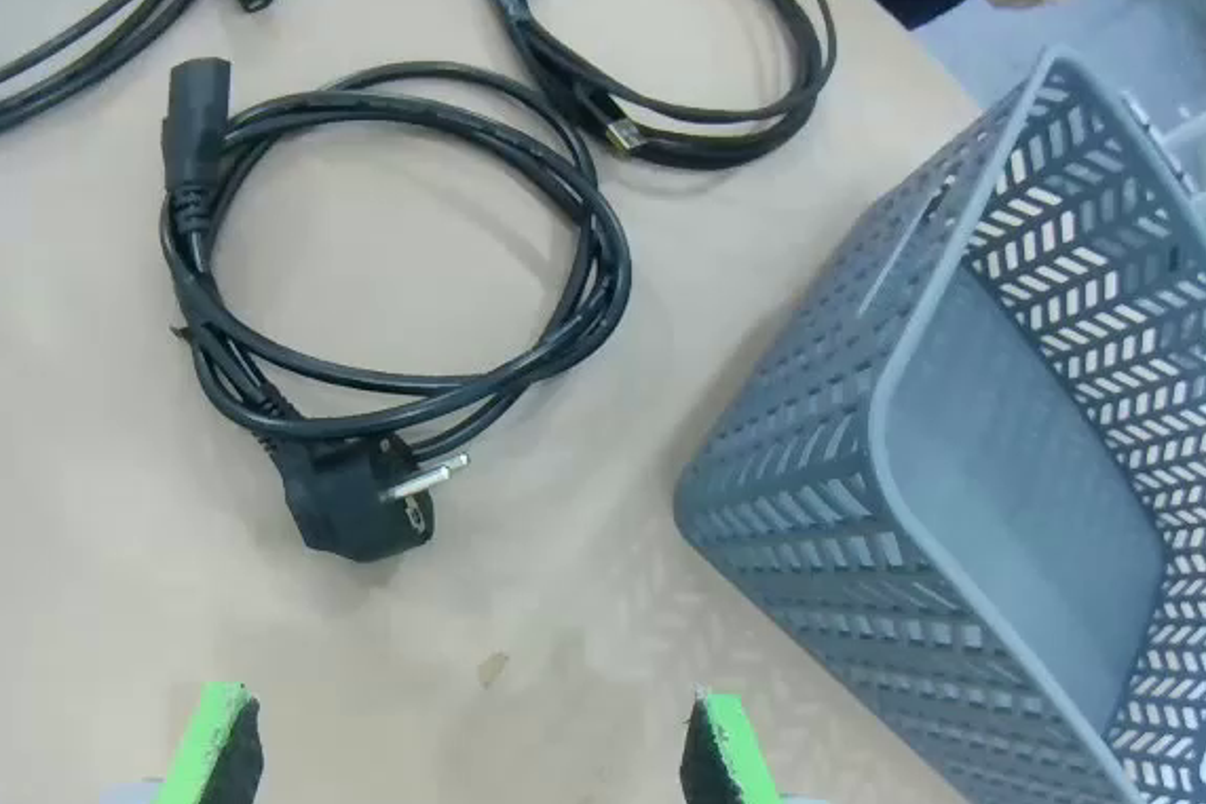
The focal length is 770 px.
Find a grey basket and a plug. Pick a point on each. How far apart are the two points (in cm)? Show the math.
Grey basket: pixel (953, 480), depth ≈ 30.5 cm
Plug: pixel (357, 499), depth ≈ 21.4 cm
Offset in the image plane ≈ 23.4 cm
Depth offset = 30.5 - 21.4 = 9.1 cm
Straight-line distance = sqrt(offset in the image plane^2 + depth offset^2) = sqrt(23.4^2 + 9.1^2) = 25.1 cm
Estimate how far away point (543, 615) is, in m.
0.26
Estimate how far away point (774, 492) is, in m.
0.20
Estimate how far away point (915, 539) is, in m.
0.15
